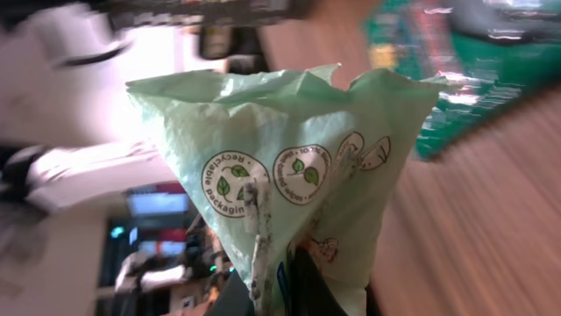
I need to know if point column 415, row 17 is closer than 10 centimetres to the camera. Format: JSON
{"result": false}
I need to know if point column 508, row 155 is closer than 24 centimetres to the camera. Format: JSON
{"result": true}
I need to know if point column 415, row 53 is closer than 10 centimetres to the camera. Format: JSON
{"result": false}
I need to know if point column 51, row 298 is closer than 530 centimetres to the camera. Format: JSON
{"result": true}
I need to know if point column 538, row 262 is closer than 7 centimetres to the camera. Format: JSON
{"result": false}
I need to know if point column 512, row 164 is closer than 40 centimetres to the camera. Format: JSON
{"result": true}
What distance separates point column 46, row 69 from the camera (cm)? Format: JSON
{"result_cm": 252.7}
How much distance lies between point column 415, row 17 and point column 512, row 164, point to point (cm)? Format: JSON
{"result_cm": 11.8}
